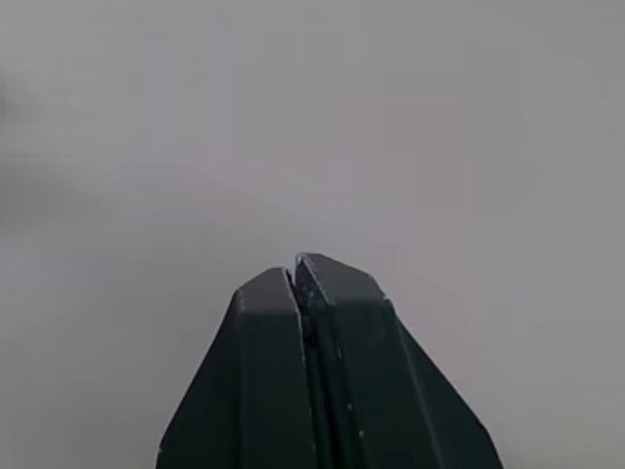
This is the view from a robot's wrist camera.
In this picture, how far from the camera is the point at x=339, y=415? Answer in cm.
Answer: 6.5cm.
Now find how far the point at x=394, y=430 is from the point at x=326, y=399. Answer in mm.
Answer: 8mm.
